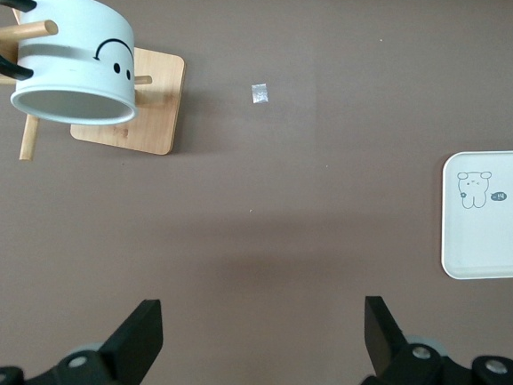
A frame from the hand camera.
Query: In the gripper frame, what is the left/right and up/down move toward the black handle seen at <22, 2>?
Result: Left by 19.3 cm, up by 18.6 cm
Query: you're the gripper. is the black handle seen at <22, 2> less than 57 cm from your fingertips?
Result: Yes
